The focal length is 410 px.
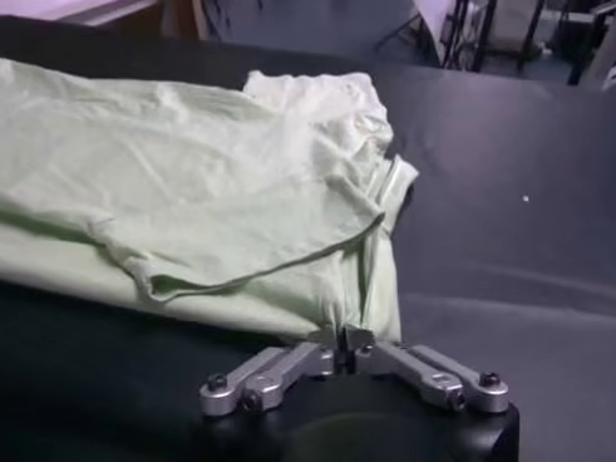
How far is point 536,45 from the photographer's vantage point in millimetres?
3208

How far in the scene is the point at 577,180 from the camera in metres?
0.393

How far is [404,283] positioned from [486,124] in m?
0.286

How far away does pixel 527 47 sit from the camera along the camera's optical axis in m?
2.993

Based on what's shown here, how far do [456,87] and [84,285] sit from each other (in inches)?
20.10

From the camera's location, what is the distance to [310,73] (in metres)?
0.592

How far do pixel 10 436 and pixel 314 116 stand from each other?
382mm

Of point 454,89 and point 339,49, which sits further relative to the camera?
point 339,49

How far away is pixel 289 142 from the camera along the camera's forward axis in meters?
0.411

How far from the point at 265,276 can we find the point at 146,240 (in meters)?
0.093

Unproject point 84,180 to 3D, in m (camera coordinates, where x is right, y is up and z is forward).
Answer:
(-0.193, 0.044, 0.361)

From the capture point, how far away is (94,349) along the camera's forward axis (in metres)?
0.248

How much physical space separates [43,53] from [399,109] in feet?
1.779

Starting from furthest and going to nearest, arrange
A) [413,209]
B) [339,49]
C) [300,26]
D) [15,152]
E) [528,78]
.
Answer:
[300,26] → [339,49] → [528,78] → [15,152] → [413,209]

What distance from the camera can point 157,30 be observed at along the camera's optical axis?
126.7cm

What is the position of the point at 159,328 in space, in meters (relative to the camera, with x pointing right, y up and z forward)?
(-0.093, -0.061, 0.260)

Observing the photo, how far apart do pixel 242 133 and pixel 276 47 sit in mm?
3144

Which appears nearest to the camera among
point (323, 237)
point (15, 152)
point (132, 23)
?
point (323, 237)

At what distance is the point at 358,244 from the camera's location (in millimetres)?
305

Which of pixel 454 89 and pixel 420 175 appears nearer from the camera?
pixel 420 175

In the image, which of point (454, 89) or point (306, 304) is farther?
point (454, 89)

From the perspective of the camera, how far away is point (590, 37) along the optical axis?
1913 millimetres

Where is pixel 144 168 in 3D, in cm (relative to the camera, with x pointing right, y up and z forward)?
(-14.5, 5.5, 37.2)
